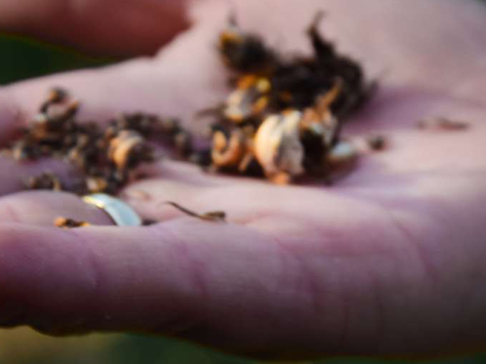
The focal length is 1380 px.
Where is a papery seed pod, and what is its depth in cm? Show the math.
Position in the image: (280, 146)
Opposite edges: (279, 182), (280, 113)
Span in pixels = sqrt((280 - 279)^2 + (182 - 113)^2) = 69 px
True span: about 1.3 cm
Distance from the camera = focal length * true span / span in pixels = 1380 * 1.3 / 69 = 26.0 cm
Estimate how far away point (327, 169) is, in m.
0.266
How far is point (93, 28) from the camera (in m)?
0.346
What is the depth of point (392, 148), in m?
0.281
